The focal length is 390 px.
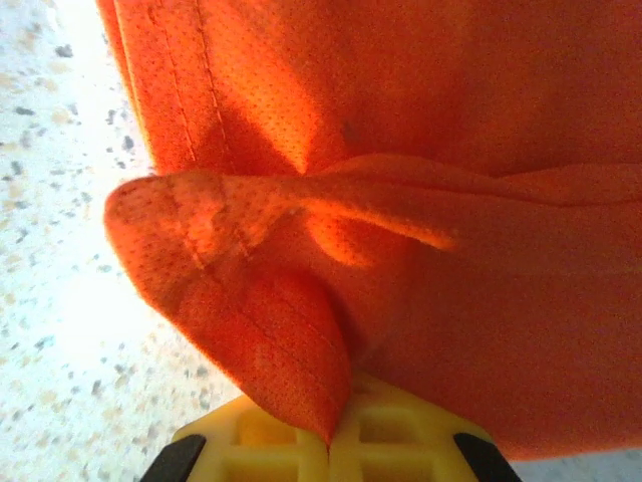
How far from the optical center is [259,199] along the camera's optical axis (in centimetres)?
7.2

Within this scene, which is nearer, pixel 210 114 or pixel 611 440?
pixel 210 114

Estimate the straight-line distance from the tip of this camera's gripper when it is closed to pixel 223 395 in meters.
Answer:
0.031

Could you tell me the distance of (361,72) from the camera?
8.4cm

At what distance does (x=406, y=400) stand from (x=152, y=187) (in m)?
0.059

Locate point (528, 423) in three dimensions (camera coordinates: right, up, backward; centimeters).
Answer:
(5.5, -4.8, -10.5)

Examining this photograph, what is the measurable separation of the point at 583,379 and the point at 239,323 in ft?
0.309

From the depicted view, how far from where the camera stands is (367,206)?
0.079 m

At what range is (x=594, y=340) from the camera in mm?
103

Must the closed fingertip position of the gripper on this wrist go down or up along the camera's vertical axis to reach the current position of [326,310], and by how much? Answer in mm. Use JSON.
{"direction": "up", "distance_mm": 21}

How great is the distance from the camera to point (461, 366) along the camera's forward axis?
10.1 centimetres

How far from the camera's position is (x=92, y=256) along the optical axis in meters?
0.093

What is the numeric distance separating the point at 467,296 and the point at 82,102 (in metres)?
0.100

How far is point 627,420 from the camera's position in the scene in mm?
106

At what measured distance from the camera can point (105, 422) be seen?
0.344 feet

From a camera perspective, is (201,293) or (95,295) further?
(95,295)

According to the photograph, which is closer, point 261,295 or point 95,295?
point 261,295

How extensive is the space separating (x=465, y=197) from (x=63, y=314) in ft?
0.328

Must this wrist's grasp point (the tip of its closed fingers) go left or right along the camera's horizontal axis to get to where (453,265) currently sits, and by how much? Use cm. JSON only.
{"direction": "right", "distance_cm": 3.1}

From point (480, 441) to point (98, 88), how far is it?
0.328ft

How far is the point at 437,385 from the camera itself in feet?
0.331

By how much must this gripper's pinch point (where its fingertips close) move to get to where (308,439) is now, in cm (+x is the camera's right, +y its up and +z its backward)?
(-0.4, 0.4, 3.1)

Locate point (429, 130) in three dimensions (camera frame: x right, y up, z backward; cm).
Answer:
(2.5, 2.6, -9.0)

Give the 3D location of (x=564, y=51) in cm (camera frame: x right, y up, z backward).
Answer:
(5.5, 4.4, -8.8)

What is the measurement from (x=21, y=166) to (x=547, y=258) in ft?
0.399
